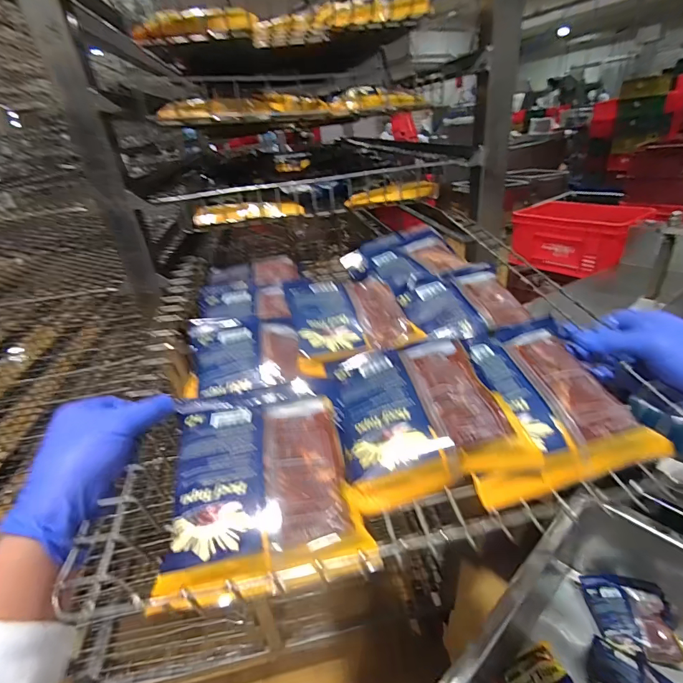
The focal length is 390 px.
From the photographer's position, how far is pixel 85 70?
1.370 ft

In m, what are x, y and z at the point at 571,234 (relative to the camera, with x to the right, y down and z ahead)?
(1.115, -0.522, 1.876)

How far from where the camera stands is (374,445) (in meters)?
0.307

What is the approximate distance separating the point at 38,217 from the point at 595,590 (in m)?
1.500

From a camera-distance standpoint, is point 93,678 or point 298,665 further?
point 298,665

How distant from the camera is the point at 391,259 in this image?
1.761ft

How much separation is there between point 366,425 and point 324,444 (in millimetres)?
38

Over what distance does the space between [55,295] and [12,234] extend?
6.85 inches

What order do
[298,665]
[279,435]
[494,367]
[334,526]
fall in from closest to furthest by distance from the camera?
[334,526] → [279,435] → [494,367] → [298,665]

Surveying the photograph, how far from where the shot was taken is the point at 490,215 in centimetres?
57.8

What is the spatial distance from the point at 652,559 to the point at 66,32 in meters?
1.266

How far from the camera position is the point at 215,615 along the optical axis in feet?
3.464

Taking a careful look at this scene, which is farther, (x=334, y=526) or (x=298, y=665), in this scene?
(x=298, y=665)

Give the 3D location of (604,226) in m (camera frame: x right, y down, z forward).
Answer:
(1.276, -0.559, 1.878)

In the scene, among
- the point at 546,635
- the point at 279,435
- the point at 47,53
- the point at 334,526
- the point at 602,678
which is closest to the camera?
the point at 334,526

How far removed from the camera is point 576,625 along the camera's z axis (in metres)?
0.787

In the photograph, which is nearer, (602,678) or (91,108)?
(91,108)

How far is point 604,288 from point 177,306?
147.4 centimetres

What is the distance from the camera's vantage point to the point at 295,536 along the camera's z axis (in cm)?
25.9

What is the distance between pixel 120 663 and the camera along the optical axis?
1036 mm

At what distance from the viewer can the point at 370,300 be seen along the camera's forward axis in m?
0.460

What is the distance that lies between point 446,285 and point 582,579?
80.5 centimetres

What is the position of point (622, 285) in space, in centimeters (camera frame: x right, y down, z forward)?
(96.6, -19.4, 133.0)
